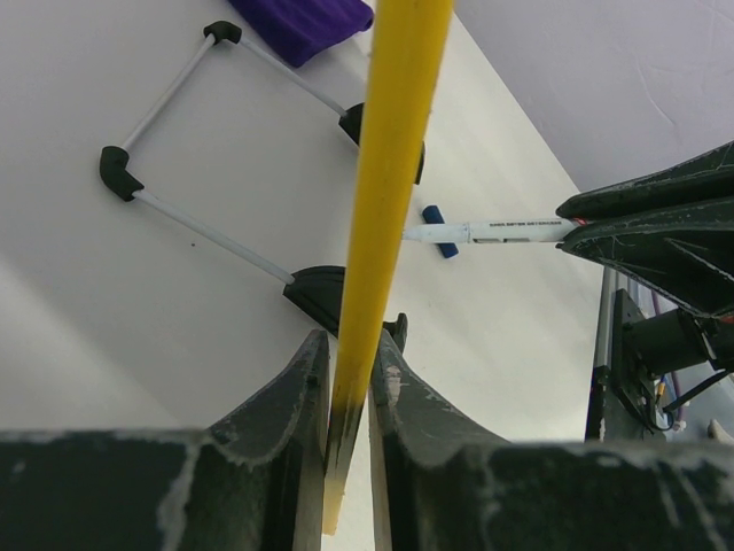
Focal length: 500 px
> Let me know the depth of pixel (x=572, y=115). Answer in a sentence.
Pixel (x=572, y=115) lies at roughly 76.4 cm from the camera.
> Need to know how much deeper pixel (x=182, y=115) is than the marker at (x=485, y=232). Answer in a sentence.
Seen from the camera, pixel (x=182, y=115) lies further off than the marker at (x=485, y=232) by about 4.1 cm.
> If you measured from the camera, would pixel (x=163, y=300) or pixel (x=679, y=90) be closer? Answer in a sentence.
Between pixel (x=163, y=300) and pixel (x=679, y=90), the lens is nearest to pixel (x=163, y=300).
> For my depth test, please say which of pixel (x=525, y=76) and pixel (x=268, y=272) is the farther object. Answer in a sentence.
Checking pixel (x=525, y=76) against pixel (x=268, y=272), the farther from the camera turns out to be pixel (x=525, y=76).
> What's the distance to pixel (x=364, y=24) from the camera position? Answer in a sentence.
The z-distance from the camera to pixel (x=364, y=24) is 42.3 cm.
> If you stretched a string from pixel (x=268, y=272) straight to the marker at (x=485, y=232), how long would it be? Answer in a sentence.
The vector from pixel (x=268, y=272) to the marker at (x=485, y=232) has a length of 10.8 cm.
